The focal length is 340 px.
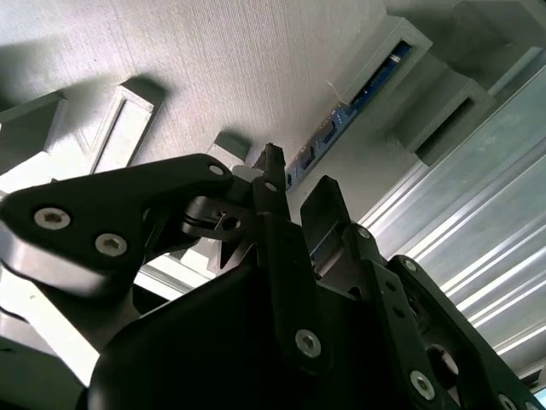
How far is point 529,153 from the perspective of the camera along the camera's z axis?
17.2 cm

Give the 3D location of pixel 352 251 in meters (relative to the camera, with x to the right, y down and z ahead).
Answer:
(0.027, 0.017, 0.114)

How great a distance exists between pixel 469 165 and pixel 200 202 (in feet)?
0.482

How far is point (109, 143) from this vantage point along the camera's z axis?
16.0 centimetres

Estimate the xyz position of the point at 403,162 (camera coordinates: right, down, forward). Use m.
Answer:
(0.066, -0.020, 0.171)

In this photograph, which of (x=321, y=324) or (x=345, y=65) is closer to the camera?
(x=321, y=324)

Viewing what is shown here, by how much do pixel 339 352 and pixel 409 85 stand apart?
0.123 metres

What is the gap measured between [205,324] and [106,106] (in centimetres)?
13.3

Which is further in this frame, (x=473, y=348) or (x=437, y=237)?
(x=437, y=237)

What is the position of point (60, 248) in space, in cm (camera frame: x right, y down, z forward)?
(-4.1, 0.9, 6.5)

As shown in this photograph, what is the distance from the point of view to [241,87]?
153 mm

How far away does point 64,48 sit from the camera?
0.481ft

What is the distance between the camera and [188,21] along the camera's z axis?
0.140 m

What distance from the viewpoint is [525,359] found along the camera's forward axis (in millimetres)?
255

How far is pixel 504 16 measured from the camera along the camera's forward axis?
118 mm

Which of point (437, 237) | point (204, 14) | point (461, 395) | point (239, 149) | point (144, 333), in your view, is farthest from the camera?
point (437, 237)

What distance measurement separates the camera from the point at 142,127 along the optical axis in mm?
155

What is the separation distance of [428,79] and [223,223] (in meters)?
0.110

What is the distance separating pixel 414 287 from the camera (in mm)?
113

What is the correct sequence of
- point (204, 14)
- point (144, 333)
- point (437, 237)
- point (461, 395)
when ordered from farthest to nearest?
point (437, 237) → point (204, 14) → point (461, 395) → point (144, 333)

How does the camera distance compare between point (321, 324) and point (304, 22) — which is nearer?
point (321, 324)

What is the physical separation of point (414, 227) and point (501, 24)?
10.9cm

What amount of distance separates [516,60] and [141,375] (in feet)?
0.592
